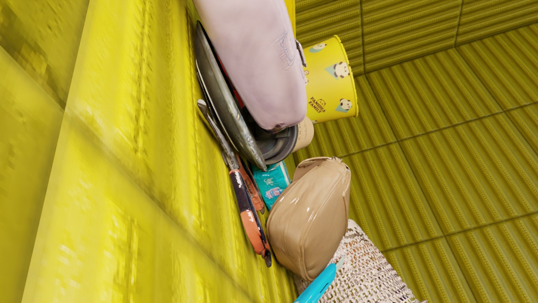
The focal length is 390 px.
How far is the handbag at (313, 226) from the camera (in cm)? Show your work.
Endpoints: (341, 159), (282, 265)
Physical size ~ 18.2 cm
Size in the image = sqrt((341 - 282)**2 + (265 - 159)**2) = 121 px
Depth = focal length * physical size / size in the image = 390 * 18.2 / 121 = 58.7 cm
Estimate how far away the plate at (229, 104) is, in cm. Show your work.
Endpoints: (196, 23), (264, 170)
Physical size ~ 18.0 cm
Size in the image = sqrt((264 - 196)**2 + (170 - 23)**2) = 162 px
Depth = focal length * physical size / size in the image = 390 * 18.0 / 162 = 43.3 cm
